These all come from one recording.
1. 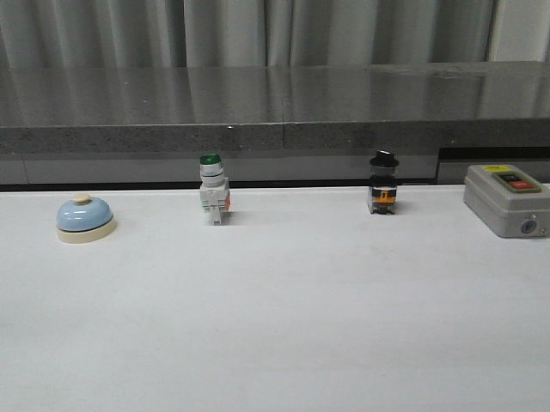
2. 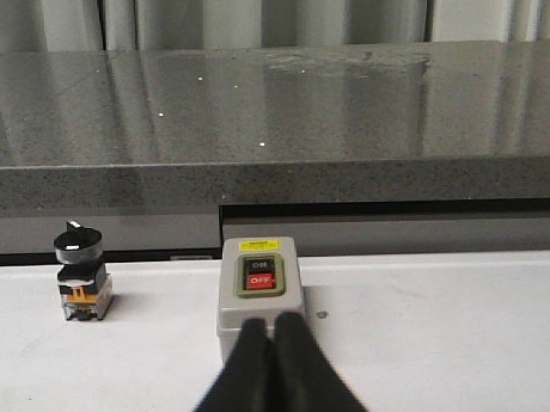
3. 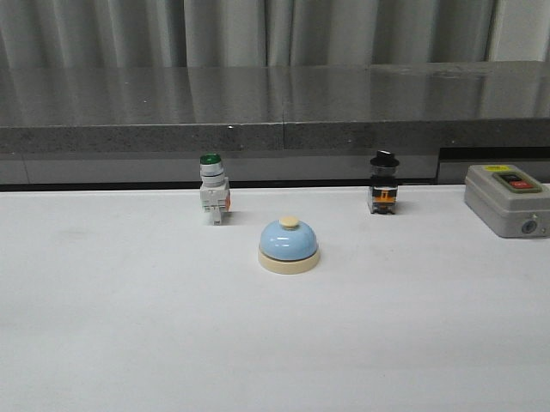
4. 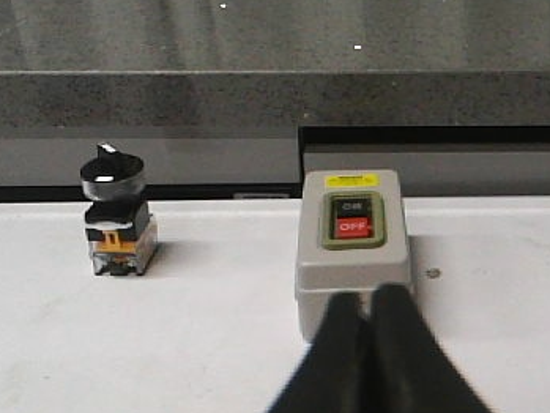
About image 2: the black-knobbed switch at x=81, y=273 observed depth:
43.6 cm
